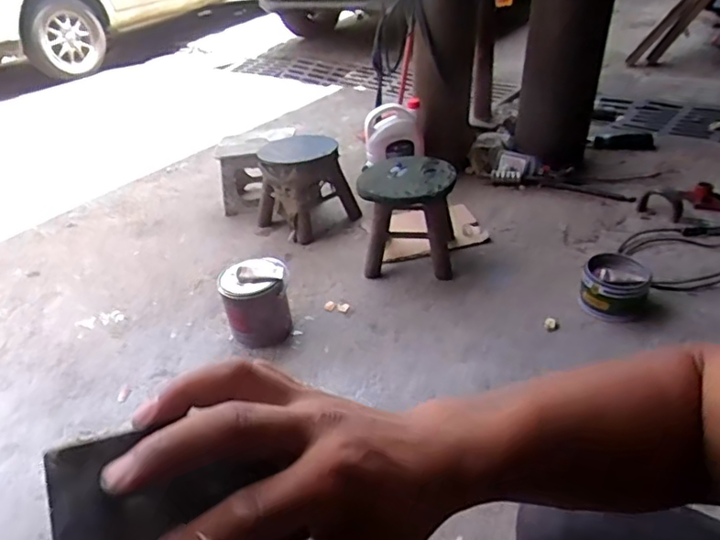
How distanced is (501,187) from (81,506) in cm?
198.6

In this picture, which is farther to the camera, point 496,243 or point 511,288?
point 496,243

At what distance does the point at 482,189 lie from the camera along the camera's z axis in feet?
6.751

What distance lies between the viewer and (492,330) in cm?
139.3

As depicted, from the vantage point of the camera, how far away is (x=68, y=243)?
203.2 cm

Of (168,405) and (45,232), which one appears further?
(45,232)

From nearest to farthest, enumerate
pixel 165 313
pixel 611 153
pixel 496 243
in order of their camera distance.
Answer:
pixel 165 313
pixel 496 243
pixel 611 153

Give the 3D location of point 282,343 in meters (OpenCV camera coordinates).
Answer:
(-0.190, 0.181, 1.433)

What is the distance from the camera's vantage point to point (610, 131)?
257.1cm

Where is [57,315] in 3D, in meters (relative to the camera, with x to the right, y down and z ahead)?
(-0.852, 0.128, 1.640)

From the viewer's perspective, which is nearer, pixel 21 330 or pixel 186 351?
pixel 186 351

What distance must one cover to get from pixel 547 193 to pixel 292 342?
1.106 m

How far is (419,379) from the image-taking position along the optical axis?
4.314 feet

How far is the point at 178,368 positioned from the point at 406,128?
1196mm

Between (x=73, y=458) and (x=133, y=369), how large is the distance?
127.4cm

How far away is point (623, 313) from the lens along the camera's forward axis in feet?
4.645

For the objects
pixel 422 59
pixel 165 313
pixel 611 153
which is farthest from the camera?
pixel 611 153

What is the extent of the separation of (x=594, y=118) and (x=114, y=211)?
2.104 meters

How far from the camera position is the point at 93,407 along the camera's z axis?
1.322 m

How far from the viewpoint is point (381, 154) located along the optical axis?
6.989 ft

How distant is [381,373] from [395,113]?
3.493 ft

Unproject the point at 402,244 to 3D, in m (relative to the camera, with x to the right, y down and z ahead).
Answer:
(0.121, -0.071, 1.653)

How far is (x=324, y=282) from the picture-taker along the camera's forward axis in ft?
5.405
